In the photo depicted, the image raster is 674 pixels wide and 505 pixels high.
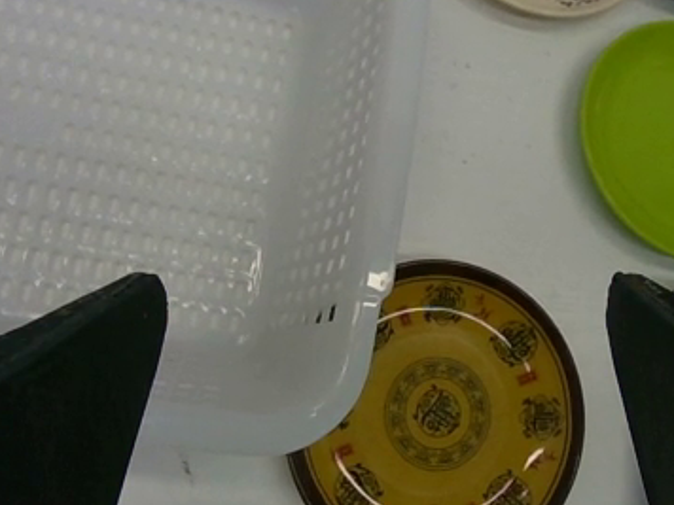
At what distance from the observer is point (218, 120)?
378 mm

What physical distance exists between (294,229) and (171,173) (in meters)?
0.072

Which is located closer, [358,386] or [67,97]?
[358,386]

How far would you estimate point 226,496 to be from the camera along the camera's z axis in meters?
0.350

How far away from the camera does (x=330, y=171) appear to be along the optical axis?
32.3 centimetres

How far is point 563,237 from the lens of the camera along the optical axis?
1.309ft

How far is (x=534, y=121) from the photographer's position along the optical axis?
1.343ft

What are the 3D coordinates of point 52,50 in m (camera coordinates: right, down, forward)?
(-0.139, -0.100, 0.372)

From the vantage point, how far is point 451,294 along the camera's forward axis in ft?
1.231

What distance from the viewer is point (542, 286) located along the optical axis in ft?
1.284

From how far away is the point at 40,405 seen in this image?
10.8 cm

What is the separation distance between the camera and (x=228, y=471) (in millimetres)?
353

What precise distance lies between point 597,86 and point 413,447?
0.223 metres

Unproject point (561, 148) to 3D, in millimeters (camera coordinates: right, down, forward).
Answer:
(128, -59, 409)

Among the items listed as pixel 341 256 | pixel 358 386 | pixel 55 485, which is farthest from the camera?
pixel 341 256

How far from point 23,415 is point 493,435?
0.300 m

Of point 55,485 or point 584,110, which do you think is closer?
point 55,485

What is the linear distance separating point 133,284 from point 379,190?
0.149m

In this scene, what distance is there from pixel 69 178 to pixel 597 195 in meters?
0.277

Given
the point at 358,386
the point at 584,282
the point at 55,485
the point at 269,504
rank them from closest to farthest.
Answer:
the point at 55,485 → the point at 358,386 → the point at 269,504 → the point at 584,282

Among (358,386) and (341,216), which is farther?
(341,216)

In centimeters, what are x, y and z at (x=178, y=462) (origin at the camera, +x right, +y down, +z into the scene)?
(-7.1, 9.5, 35.1)

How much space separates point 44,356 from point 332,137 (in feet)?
0.769
